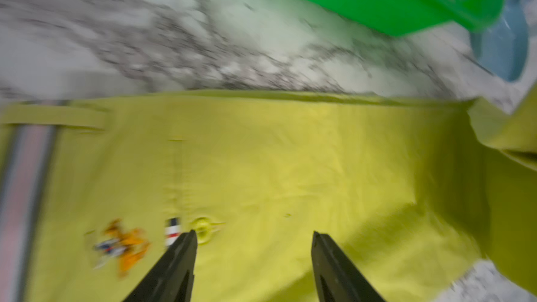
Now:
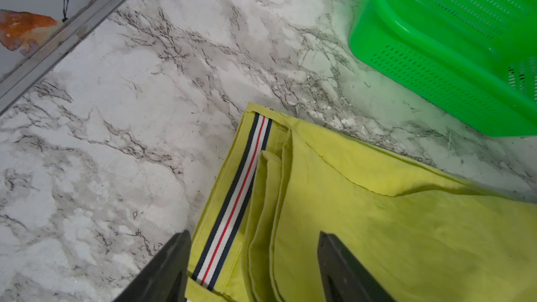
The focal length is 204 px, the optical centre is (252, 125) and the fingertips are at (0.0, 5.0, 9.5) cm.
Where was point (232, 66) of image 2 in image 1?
[3, 30]
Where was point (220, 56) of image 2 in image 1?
out of view
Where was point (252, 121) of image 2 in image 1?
[7, 142]
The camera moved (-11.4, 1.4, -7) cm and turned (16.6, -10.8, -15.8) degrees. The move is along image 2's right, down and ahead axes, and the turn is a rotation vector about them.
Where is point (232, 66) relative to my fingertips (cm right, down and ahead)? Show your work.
Same point in image 1: (3, 30)
Lens distortion: small
With the camera's turn undone = (3, 30) rotated by (-16.6, 10.8, 15.8) degrees = (118, 61)
Parallax in x = 118 - 232 = -114 px
Pixels from centre = 118 - 252 = -134 px
Depth = (focal length · move right - pixels from centre · move ahead) / parallax = (204 · (-11.4) - (-134) · (-7)) / (-114) = (-2325.6 - 938) / (-114) = -3263.6 / (-114) = 28.6 cm
Right of the camera ≈ -2.9 cm
Down from the camera ≈ -7.9 cm
Offset = (right, down, depth) - fingertips = (-2.9, -7.9, 28.6) - (0.0, 5.0, 9.5) = (-2.9, -12.9, 19.1) cm
Between the fingers? no
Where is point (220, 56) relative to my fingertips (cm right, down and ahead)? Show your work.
Same point in image 1: out of view, so can't triangulate
Depth ≈ 28.2 cm
Right of the camera ≈ -4.4 cm
Down from the camera ≈ -9.0 cm
Offset = (right, down, depth) - fingertips = (-4.4, -9.0, 28.2) - (0.0, 5.0, 9.5) = (-4.4, -14.0, 18.7) cm
Between the fingers? no
